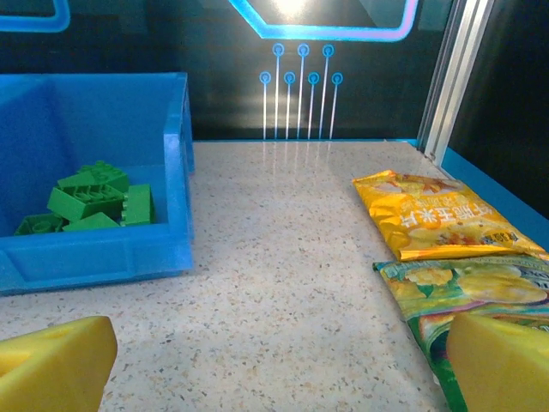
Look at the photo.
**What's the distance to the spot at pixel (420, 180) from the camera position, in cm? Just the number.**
35.9

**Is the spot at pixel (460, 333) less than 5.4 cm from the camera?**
No

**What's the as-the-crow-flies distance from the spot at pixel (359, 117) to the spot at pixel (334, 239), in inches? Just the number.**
12.0

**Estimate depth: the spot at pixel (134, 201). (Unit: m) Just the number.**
0.293

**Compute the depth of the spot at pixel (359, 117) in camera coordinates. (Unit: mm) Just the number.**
545

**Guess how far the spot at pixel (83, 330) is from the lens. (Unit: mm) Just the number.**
81

